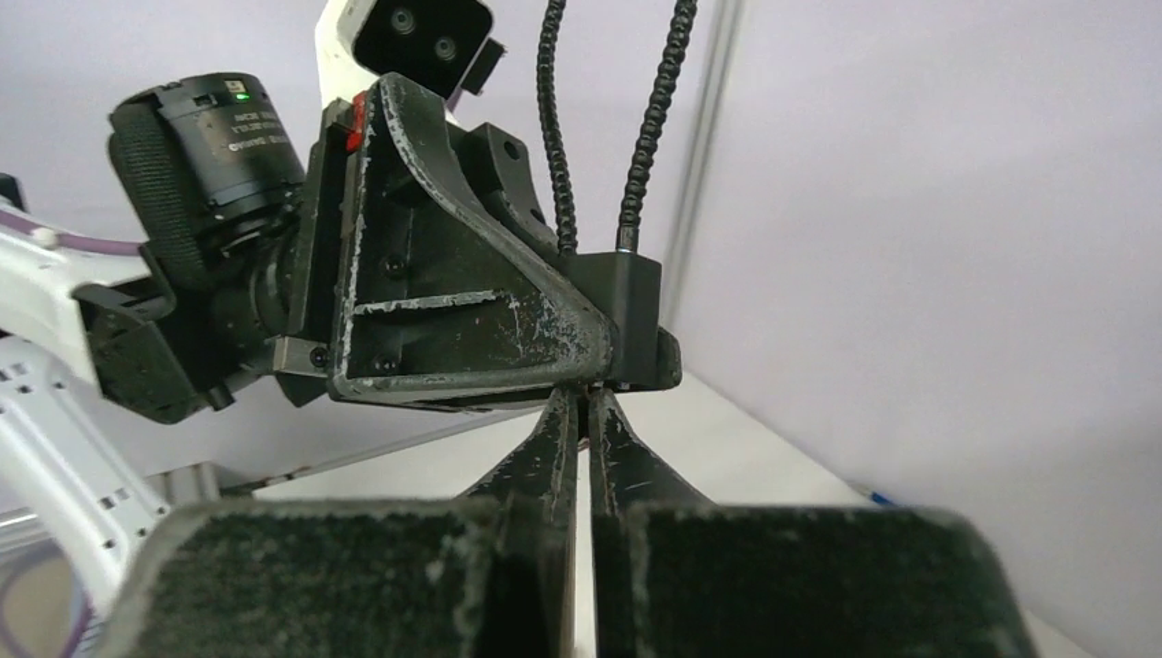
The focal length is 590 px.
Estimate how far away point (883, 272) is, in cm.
75.8
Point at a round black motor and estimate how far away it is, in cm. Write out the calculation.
Location: (207, 165)
Endpoints: (134, 209), (288, 140)
Span in pixels = sqrt((288 - 134)^2 + (209 - 140)^2) = 169 px
Real span: about 6.3 cm
Depth = focal length * real span / span in pixels = 590 * 6.3 / 169 = 22.0 cm
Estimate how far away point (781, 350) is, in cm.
90.4
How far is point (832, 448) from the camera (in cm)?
86.2
